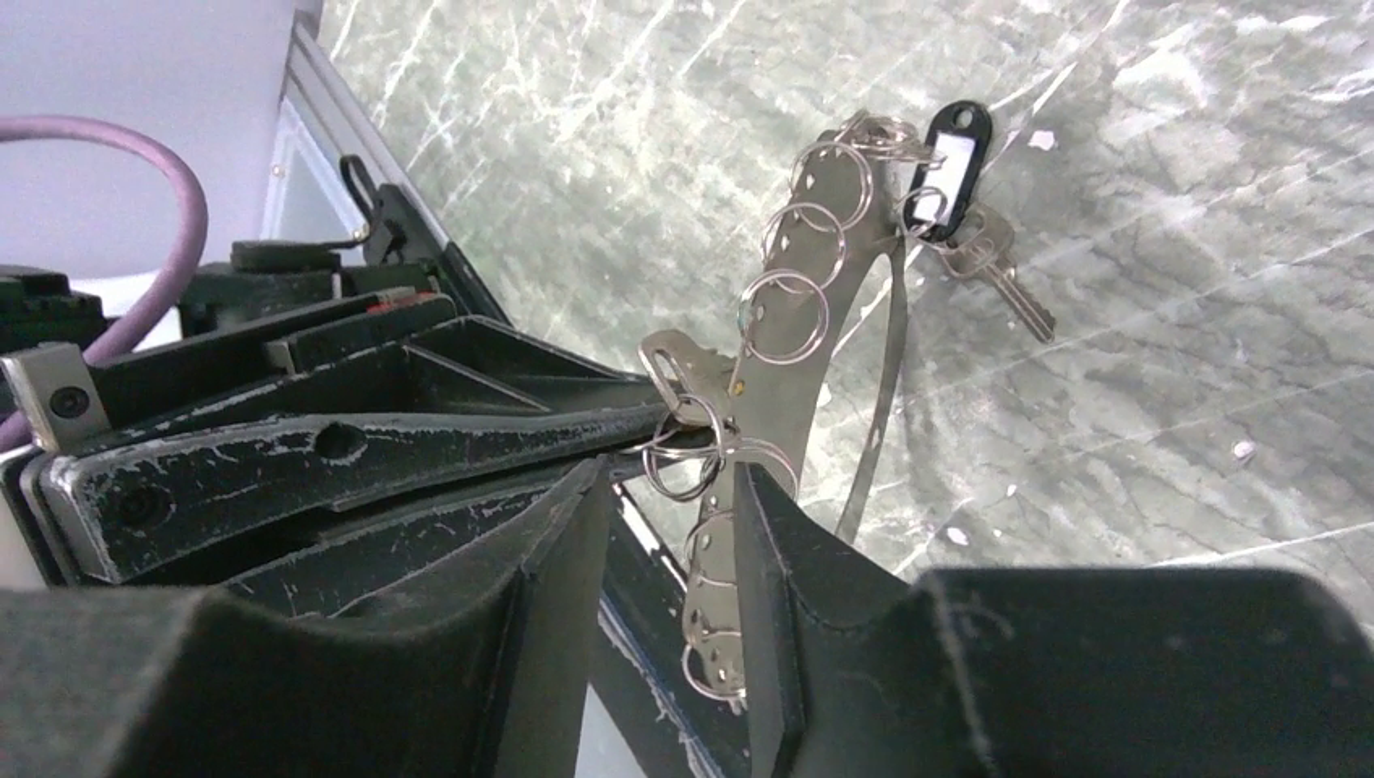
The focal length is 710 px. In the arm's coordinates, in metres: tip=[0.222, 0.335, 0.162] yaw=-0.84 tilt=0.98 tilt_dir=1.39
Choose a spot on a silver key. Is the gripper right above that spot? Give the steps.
Silver key: pixel (981, 258)
Going straight down, the gripper lands at: (777, 443)
Gap right in the image ≈ 0.006 m
Gap up in the image ≈ 0.047 m
Image right, in the arm's axes = (cos(yaw), sin(yaw)) = (cos(-0.84), sin(-0.84)) = (0.667, -0.745)
Image up, in the arm's axes = (-sin(yaw), cos(yaw)) = (0.745, 0.667)
Move = gap right × image right + gap up × image up = 0.006 × (0.667, -0.745) + 0.047 × (0.745, 0.667) = (0.039, 0.027) m
Target = tip + move = (0.222, 0.335) + (0.039, 0.027) = (0.261, 0.362) m
Length of the move = √(0.039² + 0.027²) = 0.047 m
Lined up (within 0.02 m)? 0.047 ≥ 0.02, so no
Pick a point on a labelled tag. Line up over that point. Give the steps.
Labelled tag: pixel (961, 125)
Going straight down, the gripper lands at: (777, 443)
Gap right in the image ≈ -0.002 m
Gap up in the image ≈ 0.093 m
Image right, in the arm's axes = (cos(yaw), sin(yaw)) = (cos(-0.84), sin(-0.84)) = (0.667, -0.745)
Image up, in the arm's axes = (-sin(yaw), cos(yaw)) = (0.745, 0.667)
Move = gap right × image right + gap up × image up = -0.002 × (0.667, -0.745) + 0.093 × (0.745, 0.667) = (0.068, 0.064) m
Target = tip + move = (0.222, 0.335) + (0.068, 0.064) = (0.290, 0.399) m
Length of the move = √(0.068² + 0.064²) = 0.093 m
Lined up to begin with (within 0.02 m)? 0.093 ≥ 0.02, so no
